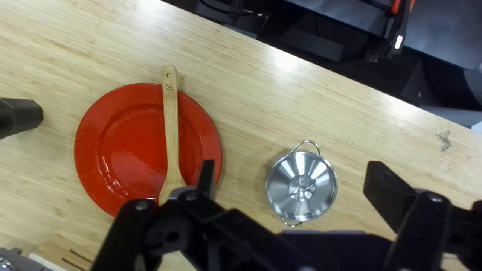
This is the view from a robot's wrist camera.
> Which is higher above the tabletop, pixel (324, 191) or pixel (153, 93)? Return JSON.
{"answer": "pixel (324, 191)"}
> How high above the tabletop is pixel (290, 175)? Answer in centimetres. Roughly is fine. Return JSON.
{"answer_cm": 5}
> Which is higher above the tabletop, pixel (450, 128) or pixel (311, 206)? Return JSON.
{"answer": "pixel (311, 206)"}
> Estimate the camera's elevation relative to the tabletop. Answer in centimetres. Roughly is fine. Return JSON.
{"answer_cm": 49}
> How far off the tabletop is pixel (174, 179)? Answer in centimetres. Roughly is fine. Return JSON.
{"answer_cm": 4}
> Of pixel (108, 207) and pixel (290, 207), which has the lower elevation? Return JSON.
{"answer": "pixel (108, 207)"}
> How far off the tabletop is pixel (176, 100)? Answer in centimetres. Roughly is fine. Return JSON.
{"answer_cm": 3}
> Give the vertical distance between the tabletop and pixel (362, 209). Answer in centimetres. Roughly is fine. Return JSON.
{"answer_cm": 0}
